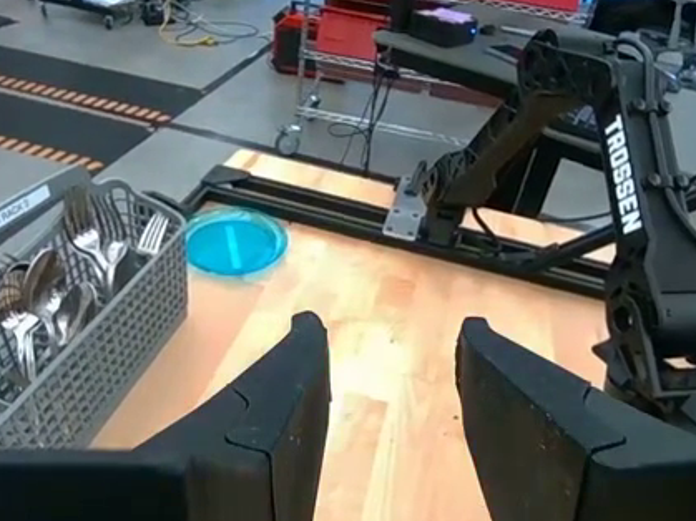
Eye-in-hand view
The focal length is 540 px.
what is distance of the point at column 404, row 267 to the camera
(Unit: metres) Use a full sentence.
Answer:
The distance between the camera and the point at column 404, row 267 comes out to 0.776 m.
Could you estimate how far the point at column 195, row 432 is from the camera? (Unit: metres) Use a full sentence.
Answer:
The point at column 195, row 432 has a depth from the camera of 0.062 m.
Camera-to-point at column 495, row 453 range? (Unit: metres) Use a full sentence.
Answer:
The z-distance from the camera to the point at column 495, row 453 is 0.086 m.
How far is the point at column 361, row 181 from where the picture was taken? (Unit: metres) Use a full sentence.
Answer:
The point at column 361, row 181 appears at a camera distance of 0.936 m.
